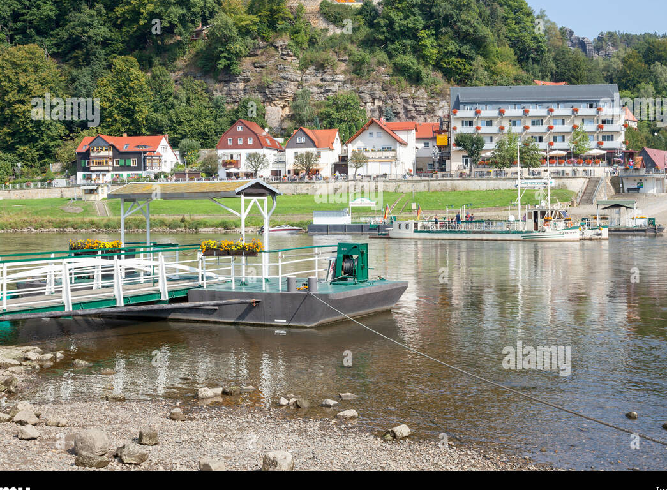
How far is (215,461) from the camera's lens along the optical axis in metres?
11.2

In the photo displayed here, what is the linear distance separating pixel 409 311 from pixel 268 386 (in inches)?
473

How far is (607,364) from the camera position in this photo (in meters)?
19.0

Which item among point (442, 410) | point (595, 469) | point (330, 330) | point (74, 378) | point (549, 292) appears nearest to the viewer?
point (595, 469)

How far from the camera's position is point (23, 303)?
71.0ft

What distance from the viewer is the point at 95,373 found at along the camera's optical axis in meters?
18.6

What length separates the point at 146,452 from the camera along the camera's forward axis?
39.4 ft

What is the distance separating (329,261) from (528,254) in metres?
27.7

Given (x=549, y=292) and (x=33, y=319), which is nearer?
(x=33, y=319)

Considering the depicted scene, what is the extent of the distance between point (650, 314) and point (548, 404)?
13635mm

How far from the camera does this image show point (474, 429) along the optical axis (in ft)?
45.3

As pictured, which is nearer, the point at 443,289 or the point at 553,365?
the point at 553,365

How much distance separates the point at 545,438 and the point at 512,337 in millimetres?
9809

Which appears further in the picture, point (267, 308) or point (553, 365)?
point (267, 308)

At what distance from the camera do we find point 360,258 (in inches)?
1040

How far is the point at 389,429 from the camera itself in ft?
44.5

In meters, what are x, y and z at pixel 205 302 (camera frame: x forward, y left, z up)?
(24.04, 4.56, -2.06)

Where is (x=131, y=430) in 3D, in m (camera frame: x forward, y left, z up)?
(13.67, 4.08, -3.73)

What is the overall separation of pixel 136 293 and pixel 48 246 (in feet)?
115

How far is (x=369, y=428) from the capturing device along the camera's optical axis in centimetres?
1375

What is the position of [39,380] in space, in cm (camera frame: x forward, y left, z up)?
(1794, 776, -358)

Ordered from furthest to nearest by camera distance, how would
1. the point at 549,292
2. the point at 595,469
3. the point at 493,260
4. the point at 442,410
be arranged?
1. the point at 493,260
2. the point at 549,292
3. the point at 442,410
4. the point at 595,469

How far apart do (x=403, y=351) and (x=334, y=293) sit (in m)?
3.87
